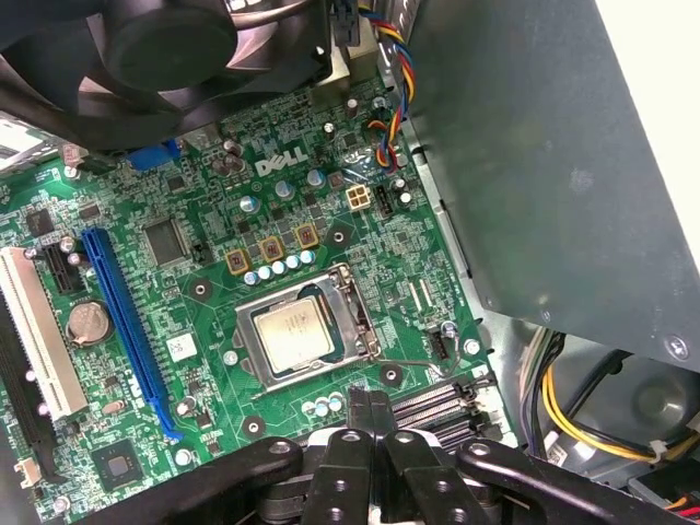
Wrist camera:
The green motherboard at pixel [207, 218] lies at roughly 220mm from the camera.
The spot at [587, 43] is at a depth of 85mm.
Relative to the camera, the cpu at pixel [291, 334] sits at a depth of 215mm.
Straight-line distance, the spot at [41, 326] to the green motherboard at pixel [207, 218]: 96mm.
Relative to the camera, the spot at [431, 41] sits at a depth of 163mm.
